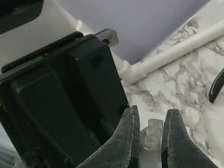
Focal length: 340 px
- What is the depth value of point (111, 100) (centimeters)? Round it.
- 19 centimeters
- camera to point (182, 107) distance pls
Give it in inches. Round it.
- 23 inches
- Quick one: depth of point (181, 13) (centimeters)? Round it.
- 76 centimeters
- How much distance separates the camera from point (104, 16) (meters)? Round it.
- 0.72 meters
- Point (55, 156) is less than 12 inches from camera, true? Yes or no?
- yes
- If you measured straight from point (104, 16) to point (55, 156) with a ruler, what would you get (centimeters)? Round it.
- 55 centimeters
